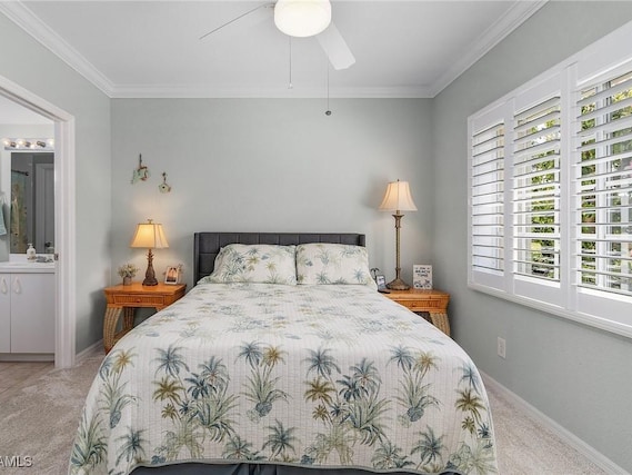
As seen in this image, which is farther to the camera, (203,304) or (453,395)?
(203,304)

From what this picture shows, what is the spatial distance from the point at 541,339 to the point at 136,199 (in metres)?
3.78

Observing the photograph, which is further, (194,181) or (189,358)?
(194,181)

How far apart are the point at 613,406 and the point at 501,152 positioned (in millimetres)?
1719

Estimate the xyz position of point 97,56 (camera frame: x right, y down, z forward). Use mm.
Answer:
(-1903, -1574, 3041)

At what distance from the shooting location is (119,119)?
3712 millimetres

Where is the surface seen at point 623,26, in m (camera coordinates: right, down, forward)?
(1.44, -0.99, 1.68)

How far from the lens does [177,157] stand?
3.71 m

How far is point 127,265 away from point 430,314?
10.1ft

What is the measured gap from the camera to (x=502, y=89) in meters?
2.62

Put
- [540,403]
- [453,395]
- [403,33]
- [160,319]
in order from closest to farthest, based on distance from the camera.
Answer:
[453,395]
[160,319]
[540,403]
[403,33]

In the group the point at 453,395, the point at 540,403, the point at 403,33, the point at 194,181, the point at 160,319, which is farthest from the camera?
the point at 194,181

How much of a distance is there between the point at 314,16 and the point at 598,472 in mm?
2728

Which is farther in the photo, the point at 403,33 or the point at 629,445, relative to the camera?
the point at 403,33

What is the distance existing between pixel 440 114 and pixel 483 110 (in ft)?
2.81

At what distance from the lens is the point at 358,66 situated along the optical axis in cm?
321

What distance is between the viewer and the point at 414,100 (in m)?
3.79

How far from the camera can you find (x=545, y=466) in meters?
1.80

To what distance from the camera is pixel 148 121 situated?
3707mm

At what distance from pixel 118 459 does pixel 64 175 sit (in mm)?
2572

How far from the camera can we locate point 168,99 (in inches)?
146

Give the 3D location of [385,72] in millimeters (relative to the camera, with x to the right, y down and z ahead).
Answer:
(664, -1563, 3365)

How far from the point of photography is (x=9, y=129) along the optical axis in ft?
12.8
